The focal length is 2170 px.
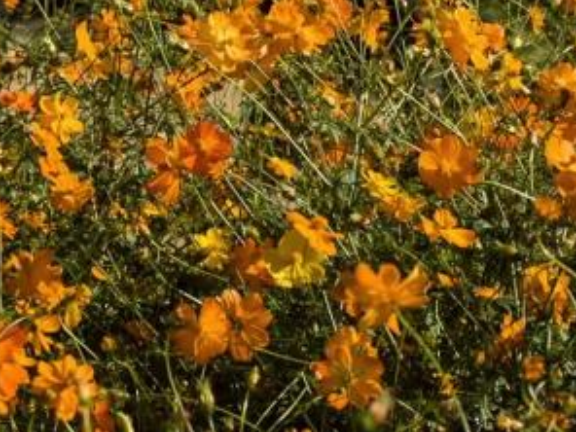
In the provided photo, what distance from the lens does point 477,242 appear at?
2134 mm

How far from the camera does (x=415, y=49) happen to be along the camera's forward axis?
2.62 meters

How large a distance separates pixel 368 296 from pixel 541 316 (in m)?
0.44

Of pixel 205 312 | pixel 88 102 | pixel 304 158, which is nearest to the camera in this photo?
pixel 205 312

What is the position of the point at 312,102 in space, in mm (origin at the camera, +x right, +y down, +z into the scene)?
(29, -136, 2595)

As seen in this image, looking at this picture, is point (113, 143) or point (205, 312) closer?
point (205, 312)

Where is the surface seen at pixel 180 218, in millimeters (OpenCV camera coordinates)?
(-119, 3, 2389)

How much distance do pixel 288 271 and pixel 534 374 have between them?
0.96 ft

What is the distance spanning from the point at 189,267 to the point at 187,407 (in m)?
0.21

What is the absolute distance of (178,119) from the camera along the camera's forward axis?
275cm

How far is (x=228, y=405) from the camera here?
2.29 m

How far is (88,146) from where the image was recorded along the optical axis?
2.60m

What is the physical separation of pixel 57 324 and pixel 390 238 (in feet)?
1.14

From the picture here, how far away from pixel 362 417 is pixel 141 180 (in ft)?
3.75

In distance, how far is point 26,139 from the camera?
2478mm

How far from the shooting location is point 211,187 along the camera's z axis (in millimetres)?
2407

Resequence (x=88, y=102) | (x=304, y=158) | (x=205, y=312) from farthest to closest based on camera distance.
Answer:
(x=88, y=102) → (x=304, y=158) → (x=205, y=312)

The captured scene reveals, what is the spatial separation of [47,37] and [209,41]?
0.56m

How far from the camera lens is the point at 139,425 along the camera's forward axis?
224 cm

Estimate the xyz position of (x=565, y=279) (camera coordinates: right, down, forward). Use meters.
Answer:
(0.26, 0.06, 2.06)

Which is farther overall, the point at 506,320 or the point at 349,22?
the point at 349,22

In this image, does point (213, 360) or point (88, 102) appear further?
point (88, 102)

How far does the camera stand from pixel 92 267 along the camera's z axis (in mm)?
2297
